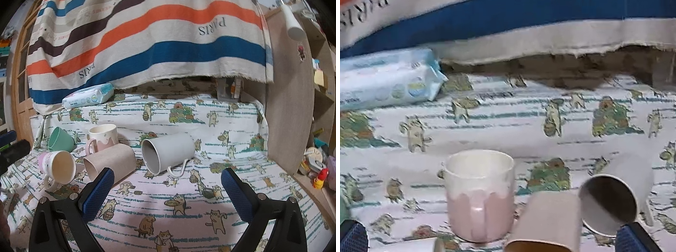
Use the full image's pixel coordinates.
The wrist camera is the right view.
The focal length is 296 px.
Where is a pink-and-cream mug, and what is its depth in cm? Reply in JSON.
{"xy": [481, 193], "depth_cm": 30.7}
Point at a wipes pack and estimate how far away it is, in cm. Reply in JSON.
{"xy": [373, 80], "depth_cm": 36.8}
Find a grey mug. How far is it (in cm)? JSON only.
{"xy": [615, 195], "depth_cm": 39.7}
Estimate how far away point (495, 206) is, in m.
0.319
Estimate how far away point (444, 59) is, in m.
0.472
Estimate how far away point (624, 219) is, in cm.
34.3
